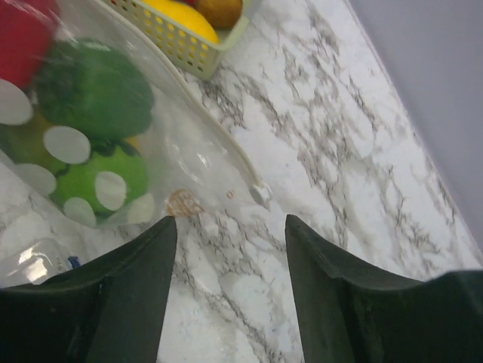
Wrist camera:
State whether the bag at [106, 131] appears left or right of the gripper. left
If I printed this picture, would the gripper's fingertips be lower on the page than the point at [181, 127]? yes
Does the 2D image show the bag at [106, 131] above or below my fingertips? above
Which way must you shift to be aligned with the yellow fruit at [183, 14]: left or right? left
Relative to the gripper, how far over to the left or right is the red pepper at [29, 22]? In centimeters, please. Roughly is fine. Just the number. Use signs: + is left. 12
